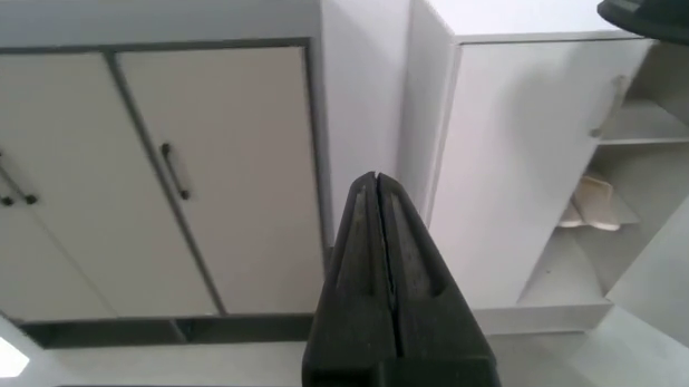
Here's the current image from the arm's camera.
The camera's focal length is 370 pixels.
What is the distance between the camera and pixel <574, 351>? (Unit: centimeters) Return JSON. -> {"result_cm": 95.2}
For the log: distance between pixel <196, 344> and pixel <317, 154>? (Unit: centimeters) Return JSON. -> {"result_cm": 69.4}
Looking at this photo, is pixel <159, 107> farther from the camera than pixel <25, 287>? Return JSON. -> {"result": false}
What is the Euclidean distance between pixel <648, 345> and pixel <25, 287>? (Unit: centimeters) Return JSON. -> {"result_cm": 156.2}
